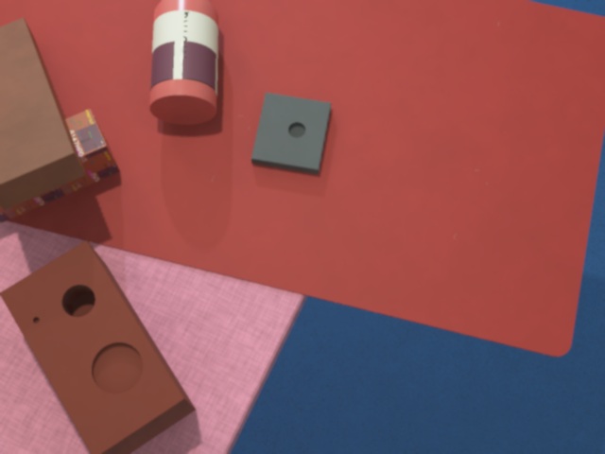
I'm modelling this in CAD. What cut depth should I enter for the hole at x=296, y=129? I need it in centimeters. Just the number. 0.6
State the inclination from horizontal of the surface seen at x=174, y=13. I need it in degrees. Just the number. 13
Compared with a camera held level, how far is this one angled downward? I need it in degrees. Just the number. 71
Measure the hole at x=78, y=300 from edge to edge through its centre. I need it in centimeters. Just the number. 2.6
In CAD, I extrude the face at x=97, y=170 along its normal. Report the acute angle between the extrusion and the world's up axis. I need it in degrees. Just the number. 90
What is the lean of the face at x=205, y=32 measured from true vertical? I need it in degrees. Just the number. 44
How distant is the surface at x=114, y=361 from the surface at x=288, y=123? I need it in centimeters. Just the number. 26.2
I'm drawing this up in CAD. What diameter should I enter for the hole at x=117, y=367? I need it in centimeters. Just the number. 3.9
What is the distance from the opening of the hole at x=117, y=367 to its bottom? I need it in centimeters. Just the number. 0.6
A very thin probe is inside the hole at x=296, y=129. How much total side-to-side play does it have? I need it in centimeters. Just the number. 1.6
